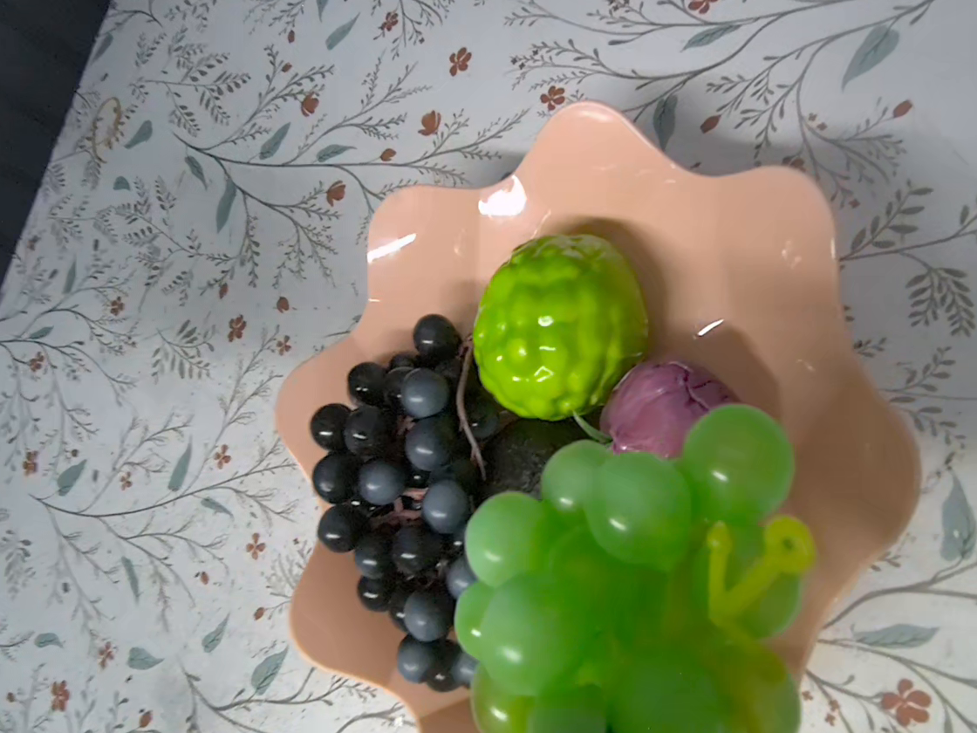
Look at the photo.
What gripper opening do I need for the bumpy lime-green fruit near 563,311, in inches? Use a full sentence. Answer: The physical width of the bumpy lime-green fruit near 563,311 comes out to 2.7 in.
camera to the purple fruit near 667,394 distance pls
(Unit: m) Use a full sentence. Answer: Along the camera's viewing axis, the purple fruit near 667,394 is 0.210 m out.
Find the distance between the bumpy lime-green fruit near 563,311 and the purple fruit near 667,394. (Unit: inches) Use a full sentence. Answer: The actual distance between the bumpy lime-green fruit near 563,311 and the purple fruit near 667,394 is close to 1.9 in.
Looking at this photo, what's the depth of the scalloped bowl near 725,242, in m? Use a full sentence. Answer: From where the picture was taken, the scalloped bowl near 725,242 is about 0.233 m away.
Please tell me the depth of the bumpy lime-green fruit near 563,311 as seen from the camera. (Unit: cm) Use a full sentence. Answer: From where the picture was taken, the bumpy lime-green fruit near 563,311 is about 21.5 cm away.
